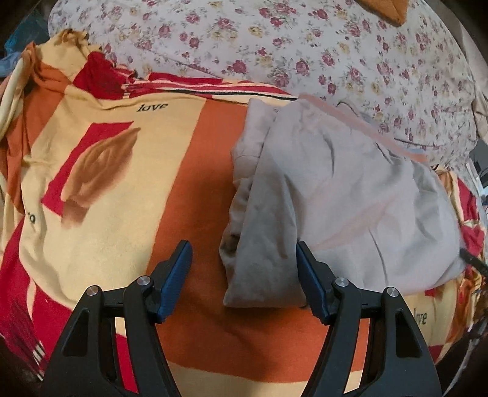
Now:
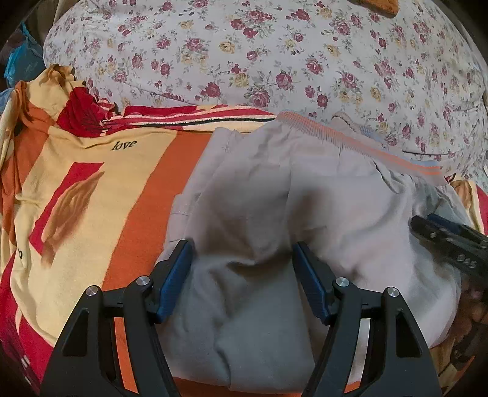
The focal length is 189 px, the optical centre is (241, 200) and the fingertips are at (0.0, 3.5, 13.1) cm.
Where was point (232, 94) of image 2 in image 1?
[256, 73]
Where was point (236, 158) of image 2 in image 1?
[282, 128]
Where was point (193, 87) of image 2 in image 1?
[221, 61]
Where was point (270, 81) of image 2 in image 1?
[291, 66]
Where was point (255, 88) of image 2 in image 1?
[278, 70]
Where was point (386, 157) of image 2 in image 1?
[385, 141]
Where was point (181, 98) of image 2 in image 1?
[208, 70]
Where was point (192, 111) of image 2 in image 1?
[219, 82]
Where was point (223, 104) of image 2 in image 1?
[248, 80]
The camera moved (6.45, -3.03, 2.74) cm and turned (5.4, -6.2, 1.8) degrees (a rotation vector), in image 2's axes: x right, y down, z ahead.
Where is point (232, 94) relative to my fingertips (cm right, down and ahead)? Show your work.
In image 1: (256, 73)
Lens distortion: too large to triangulate
Depth ≈ 25.9 cm
Right of the camera ≈ -1.4 cm
Down from the camera ≈ -16.4 cm
From the fingertips = (right, down, depth) - fingertips = (-1.4, -16.4, 25.9) - (0.0, 3.5, 13.1) = (-1.4, -19.9, 12.8) cm
If I closed now, would that point be between the fingertips? no
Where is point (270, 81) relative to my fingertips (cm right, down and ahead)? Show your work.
In image 1: (291, 66)
Lens distortion: too large to triangulate
Depth ≈ 24.5 cm
Right of the camera ≈ 4.5 cm
Down from the camera ≈ -18.3 cm
From the fingertips = (right, down, depth) - fingertips = (4.5, -18.3, 24.5) - (0.0, 3.5, 13.1) = (4.5, -21.8, 11.4) cm
If I closed now, would that point be between the fingertips? no
